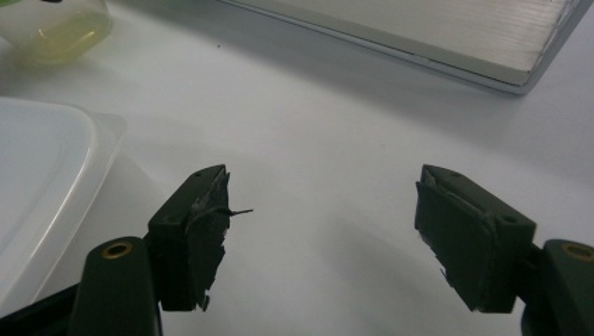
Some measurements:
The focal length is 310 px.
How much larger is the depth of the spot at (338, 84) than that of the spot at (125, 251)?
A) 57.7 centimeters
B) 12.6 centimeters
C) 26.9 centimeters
B) 12.6 centimeters

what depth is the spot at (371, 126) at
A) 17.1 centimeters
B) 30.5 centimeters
A) 17.1 centimeters

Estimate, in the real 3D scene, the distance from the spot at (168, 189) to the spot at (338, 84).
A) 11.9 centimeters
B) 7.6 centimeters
A) 11.9 centimeters

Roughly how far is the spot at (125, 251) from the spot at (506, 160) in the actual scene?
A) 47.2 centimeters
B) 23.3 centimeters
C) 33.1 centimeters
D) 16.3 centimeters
D) 16.3 centimeters

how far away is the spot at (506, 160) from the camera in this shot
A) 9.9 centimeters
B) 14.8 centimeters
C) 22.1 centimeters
B) 14.8 centimeters

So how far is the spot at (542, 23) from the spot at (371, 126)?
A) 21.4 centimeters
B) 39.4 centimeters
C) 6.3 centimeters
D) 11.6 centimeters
D) 11.6 centimeters

